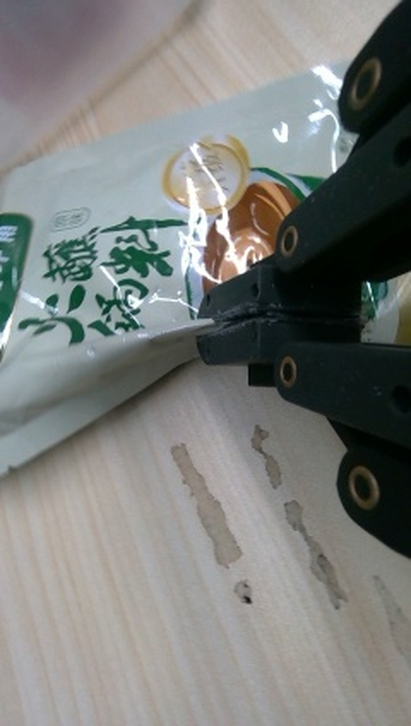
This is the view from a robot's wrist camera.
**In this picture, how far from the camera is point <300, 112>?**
About 0.123 m

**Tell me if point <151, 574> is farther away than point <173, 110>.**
No

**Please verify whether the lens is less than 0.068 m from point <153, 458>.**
No

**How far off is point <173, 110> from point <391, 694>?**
About 0.200 m

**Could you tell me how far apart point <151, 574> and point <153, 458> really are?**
About 0.037 m

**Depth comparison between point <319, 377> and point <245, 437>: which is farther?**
Point <245, 437>

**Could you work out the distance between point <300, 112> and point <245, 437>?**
About 0.109 m

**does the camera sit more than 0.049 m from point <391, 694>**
Yes

